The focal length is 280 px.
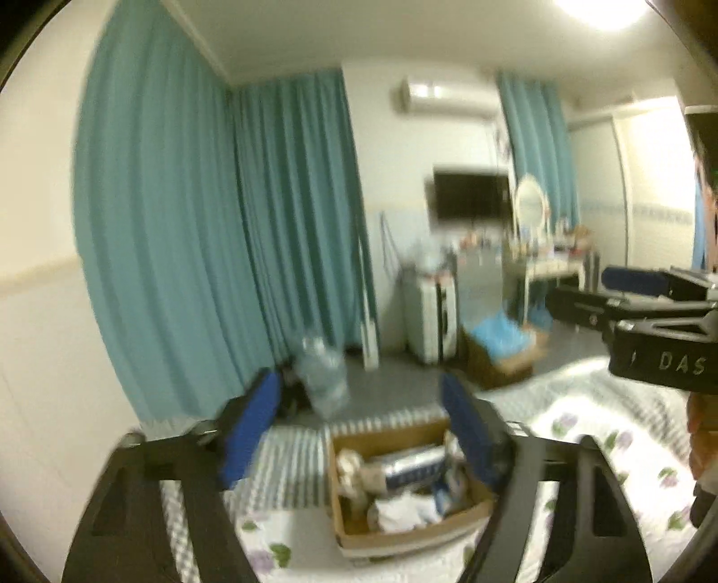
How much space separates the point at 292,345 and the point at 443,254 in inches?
54.52

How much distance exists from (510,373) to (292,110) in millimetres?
2440

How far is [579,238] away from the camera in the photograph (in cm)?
184.3

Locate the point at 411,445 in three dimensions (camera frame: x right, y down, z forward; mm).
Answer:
(93, 246, 421)

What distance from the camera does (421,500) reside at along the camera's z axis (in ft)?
1.079

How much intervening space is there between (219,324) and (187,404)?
50.0cm

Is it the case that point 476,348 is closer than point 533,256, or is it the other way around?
point 476,348

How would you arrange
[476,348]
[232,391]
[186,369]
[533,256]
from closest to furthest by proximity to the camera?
1. [186,369]
2. [232,391]
3. [476,348]
4. [533,256]

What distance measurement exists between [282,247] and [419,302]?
1.090 meters

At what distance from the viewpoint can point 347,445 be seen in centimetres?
40.2

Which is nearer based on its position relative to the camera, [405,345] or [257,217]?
[257,217]

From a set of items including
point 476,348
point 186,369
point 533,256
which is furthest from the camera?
point 533,256

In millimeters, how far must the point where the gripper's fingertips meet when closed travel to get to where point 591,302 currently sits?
124

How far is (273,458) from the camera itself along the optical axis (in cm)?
47.8

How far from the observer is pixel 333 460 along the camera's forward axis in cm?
36.1

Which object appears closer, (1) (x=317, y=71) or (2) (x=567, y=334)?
(1) (x=317, y=71)

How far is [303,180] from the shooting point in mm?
1945

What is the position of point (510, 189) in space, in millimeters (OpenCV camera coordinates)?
(1332, -966, 1980)

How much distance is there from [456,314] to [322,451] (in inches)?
61.47

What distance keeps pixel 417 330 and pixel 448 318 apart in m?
0.253

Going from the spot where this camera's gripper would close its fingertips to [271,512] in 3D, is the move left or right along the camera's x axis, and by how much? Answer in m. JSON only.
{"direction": "left", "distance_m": 0.137}

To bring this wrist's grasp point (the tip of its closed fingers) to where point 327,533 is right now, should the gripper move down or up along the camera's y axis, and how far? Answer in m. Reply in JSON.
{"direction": "down", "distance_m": 0.318}

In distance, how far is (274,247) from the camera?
2.035 meters

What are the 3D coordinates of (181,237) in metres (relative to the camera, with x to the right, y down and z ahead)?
(-0.768, -0.284, 1.023)

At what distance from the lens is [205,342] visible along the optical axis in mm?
1138

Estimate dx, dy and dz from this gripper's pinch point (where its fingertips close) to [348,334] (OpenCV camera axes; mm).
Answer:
(-69, 237, 2155)

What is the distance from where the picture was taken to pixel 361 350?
7.550 ft
